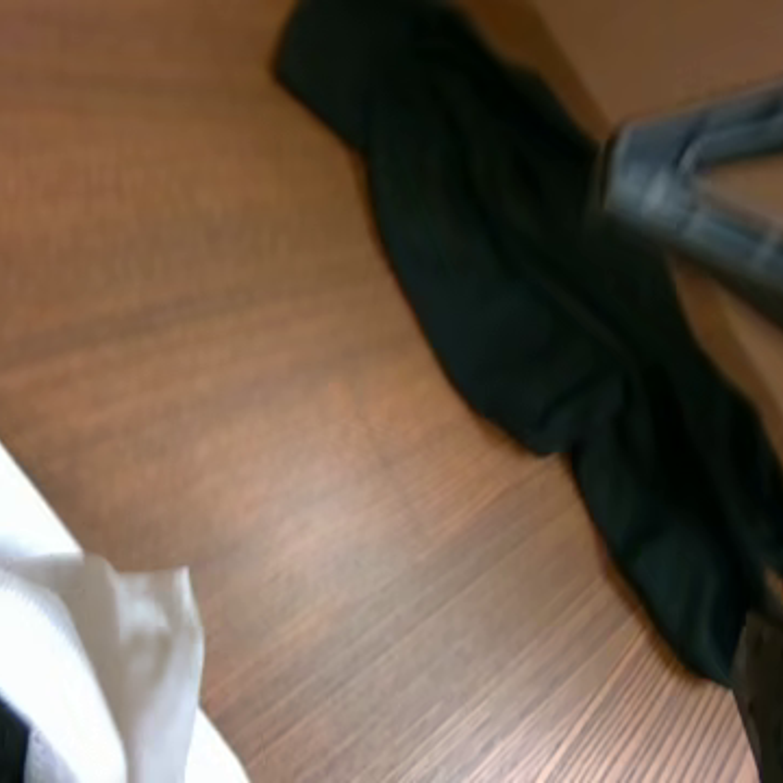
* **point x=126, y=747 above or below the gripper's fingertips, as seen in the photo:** below
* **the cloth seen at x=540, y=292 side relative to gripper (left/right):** right
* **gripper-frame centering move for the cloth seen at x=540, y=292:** right 9.4cm; down 7.4cm
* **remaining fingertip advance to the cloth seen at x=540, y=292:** 38.3cm
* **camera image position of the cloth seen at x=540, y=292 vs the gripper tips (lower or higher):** higher
